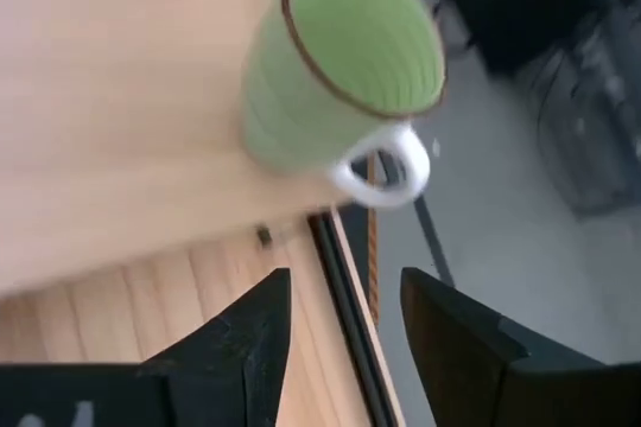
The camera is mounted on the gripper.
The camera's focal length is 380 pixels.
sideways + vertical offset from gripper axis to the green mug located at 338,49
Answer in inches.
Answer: Right: 0.1 in / up: 2.6 in.
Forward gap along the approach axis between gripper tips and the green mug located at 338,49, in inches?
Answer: Roughly 4.5 in.
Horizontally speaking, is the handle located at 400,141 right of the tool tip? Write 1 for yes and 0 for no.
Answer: 1
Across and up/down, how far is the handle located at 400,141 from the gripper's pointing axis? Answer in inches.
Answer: Right: 1.1 in / up: 1.0 in.
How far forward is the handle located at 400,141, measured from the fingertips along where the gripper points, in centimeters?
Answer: Roughly 7.7 cm.
